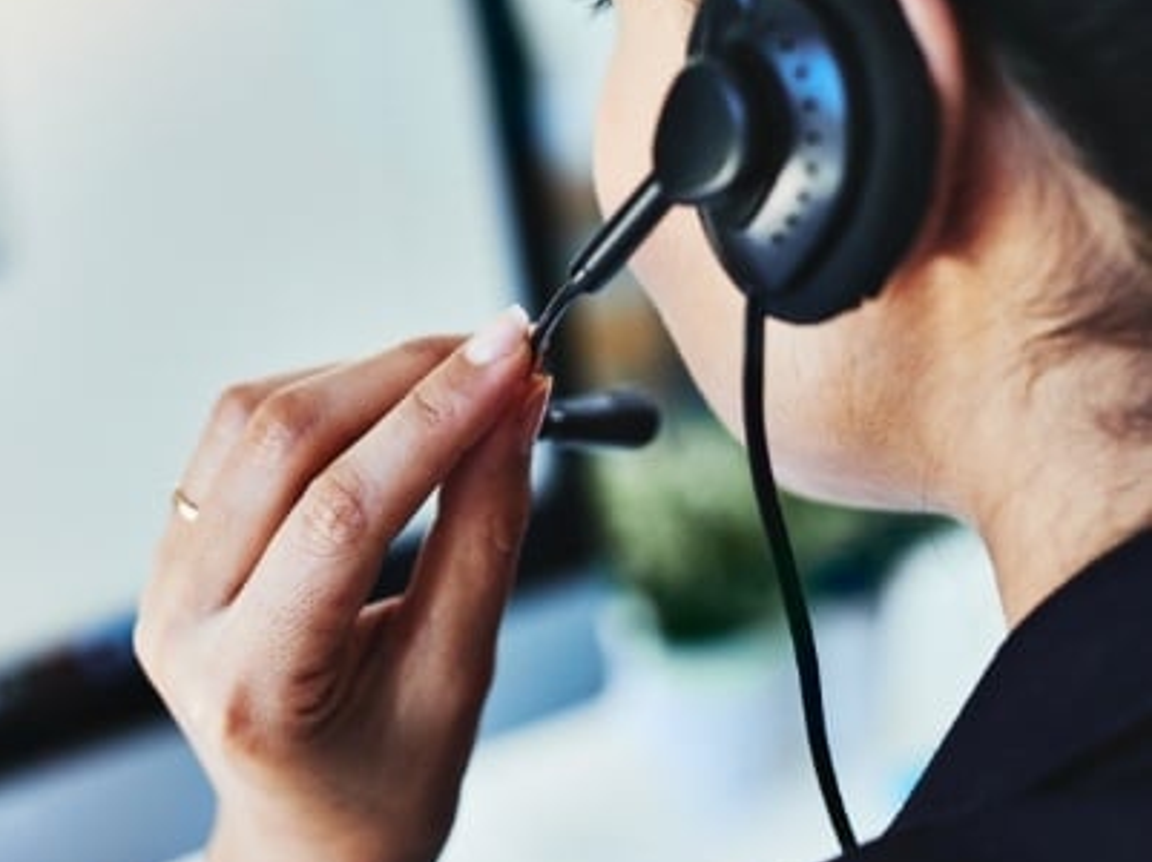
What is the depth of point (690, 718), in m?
0.865
